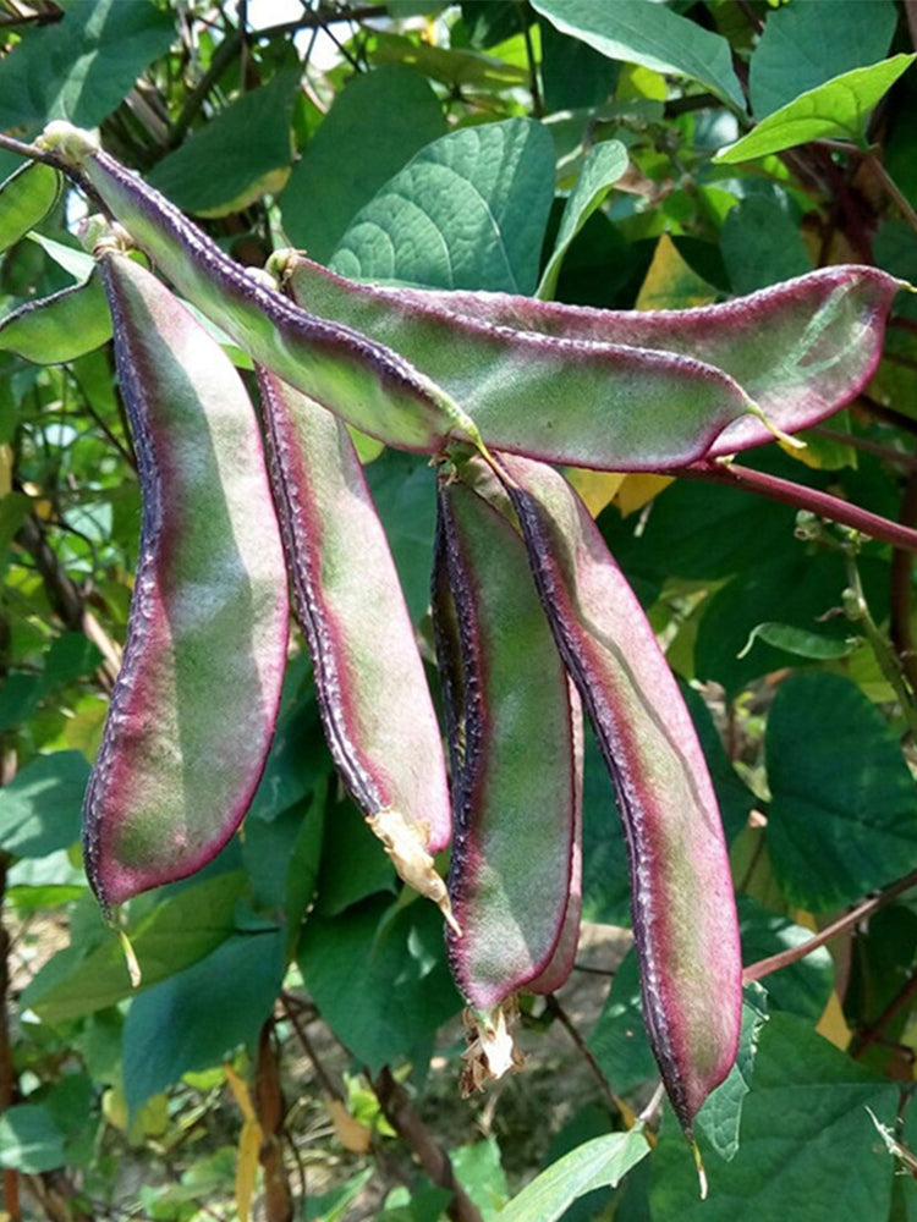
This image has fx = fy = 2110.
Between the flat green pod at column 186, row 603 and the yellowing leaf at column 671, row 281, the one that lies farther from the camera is the yellowing leaf.
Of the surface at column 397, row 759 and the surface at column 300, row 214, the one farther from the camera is the surface at column 300, row 214.
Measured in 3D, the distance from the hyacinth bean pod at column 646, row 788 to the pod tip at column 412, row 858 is 3.4 cm.
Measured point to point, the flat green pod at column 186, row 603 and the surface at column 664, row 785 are 6.7 cm apart.
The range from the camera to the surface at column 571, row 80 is 46.2 cm.
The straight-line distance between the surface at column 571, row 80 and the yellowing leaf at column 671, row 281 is 6.2 cm.
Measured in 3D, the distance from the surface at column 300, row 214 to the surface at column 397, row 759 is 19.1 cm.
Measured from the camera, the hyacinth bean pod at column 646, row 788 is 27.4 cm away.
